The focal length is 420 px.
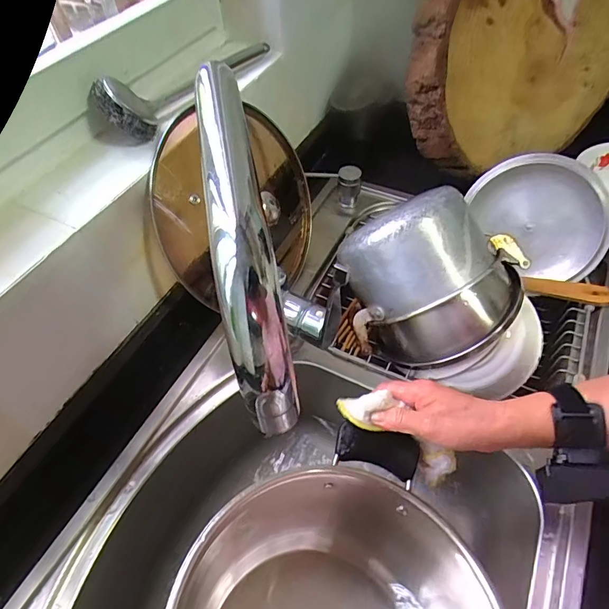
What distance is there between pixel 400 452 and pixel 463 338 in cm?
15.8

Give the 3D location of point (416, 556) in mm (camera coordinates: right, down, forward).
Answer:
(109, 245, 413)

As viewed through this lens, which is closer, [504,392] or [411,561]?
[411,561]

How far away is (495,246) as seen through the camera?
0.519 metres

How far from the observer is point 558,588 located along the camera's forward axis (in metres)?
0.369

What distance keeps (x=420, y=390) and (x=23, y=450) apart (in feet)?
1.248

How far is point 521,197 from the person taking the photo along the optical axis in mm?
577

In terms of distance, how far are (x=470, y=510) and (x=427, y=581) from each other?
0.144 m

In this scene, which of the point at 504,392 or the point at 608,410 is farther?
the point at 504,392

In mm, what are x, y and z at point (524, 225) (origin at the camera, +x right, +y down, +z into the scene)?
(309, -110, 594)

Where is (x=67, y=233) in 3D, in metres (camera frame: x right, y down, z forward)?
(-0.207, -0.062, 0.370)

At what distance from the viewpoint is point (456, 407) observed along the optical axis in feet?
1.249

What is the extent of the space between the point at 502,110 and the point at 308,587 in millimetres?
601

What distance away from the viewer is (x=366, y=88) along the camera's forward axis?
30.44 inches

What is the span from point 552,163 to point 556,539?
446mm

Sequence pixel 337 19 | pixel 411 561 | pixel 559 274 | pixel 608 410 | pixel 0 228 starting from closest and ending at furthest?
pixel 608 410, pixel 0 228, pixel 411 561, pixel 559 274, pixel 337 19

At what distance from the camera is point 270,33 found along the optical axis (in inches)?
22.46

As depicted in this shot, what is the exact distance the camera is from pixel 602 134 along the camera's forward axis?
696 millimetres

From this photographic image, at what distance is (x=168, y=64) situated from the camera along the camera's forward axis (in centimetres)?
49.2

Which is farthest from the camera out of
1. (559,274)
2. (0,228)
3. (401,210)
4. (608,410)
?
(559,274)

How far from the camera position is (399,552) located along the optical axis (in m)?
0.424

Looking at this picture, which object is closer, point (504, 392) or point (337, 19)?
point (504, 392)

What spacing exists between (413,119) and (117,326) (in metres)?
0.465
